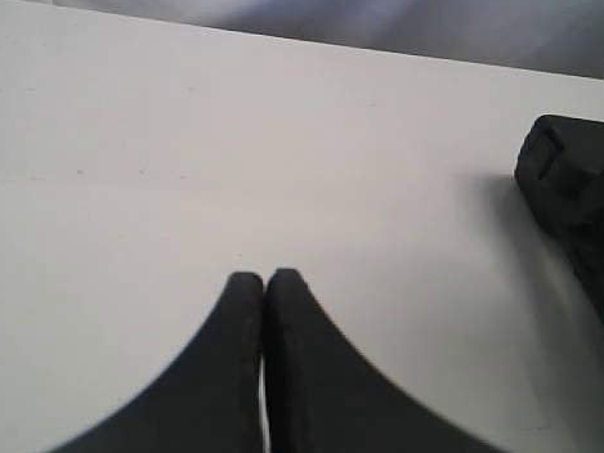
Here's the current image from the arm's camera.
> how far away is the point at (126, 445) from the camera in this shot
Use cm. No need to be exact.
6 centimetres
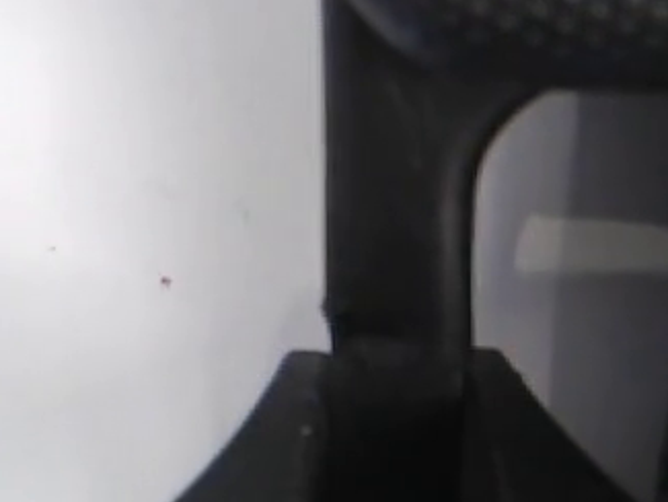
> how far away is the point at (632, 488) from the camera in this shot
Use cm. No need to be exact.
14 centimetres
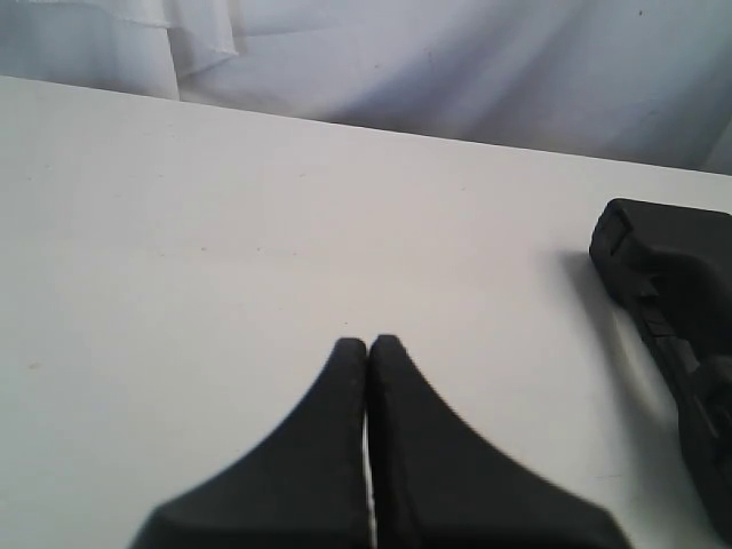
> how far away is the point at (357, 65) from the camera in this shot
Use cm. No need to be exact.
84 centimetres
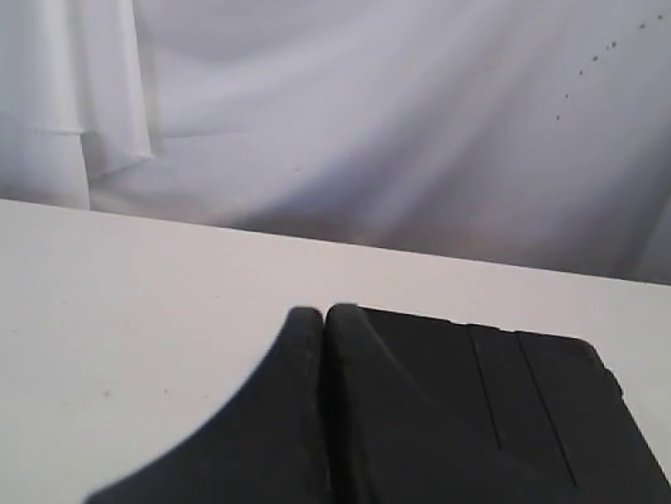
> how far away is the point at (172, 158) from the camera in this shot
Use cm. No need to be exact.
90 centimetres
